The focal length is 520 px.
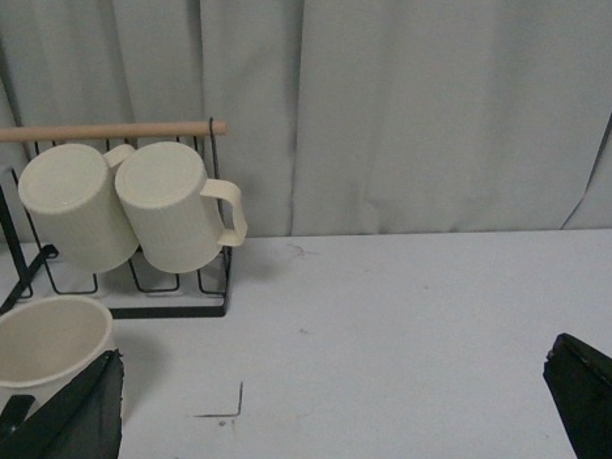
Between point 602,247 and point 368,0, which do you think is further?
point 602,247

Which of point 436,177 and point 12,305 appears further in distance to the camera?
point 436,177

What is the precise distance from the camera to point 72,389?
85 mm

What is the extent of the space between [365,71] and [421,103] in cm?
7.0

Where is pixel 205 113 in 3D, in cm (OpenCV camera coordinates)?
(-10.0, -11.6, 51.3)

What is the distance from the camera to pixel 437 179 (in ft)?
1.945

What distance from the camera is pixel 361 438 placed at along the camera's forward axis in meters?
0.391

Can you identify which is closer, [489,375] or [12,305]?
[489,375]

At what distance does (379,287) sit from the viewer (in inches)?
21.83

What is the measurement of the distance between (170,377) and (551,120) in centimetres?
45.4

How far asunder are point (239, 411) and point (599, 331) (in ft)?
1.125

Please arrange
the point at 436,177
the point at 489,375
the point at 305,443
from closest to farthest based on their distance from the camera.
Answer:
the point at 305,443, the point at 489,375, the point at 436,177

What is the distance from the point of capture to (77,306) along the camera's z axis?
0.392 m

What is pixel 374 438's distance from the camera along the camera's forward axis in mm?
392

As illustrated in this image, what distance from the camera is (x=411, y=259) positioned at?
59.9 cm

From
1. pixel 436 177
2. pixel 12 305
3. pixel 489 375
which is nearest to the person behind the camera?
pixel 489 375

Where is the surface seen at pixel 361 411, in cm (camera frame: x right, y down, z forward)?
(4.4, 14.4, 41.3)

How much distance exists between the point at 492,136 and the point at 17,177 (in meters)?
0.491

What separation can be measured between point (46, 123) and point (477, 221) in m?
0.504

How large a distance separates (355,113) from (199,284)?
0.766ft

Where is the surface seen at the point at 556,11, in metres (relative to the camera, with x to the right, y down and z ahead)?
(0.228, -0.200, 0.491)

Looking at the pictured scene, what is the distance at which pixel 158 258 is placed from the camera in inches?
18.24

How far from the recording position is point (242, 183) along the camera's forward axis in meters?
0.582
